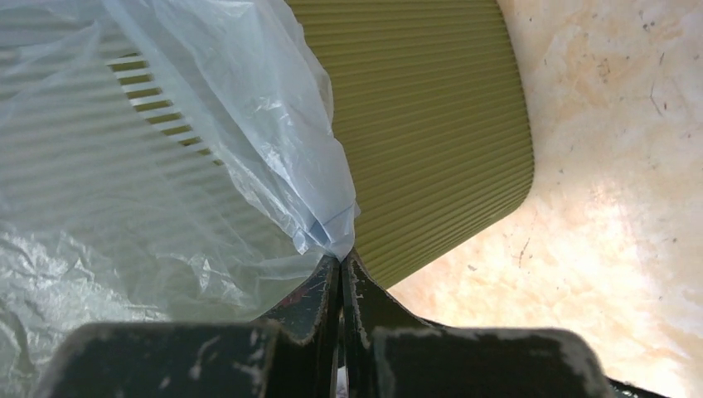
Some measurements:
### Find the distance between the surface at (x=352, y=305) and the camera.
8.5 cm

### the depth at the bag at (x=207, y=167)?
20.3 cm

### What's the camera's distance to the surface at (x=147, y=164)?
19.7 cm

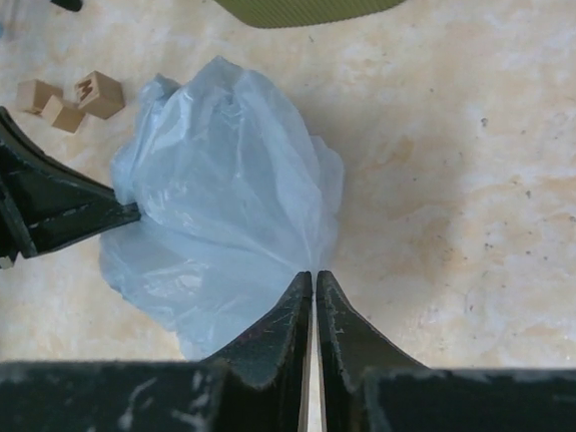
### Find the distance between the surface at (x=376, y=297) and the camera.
29.9 cm

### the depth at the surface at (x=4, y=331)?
48.6 cm

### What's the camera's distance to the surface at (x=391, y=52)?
31.9 cm

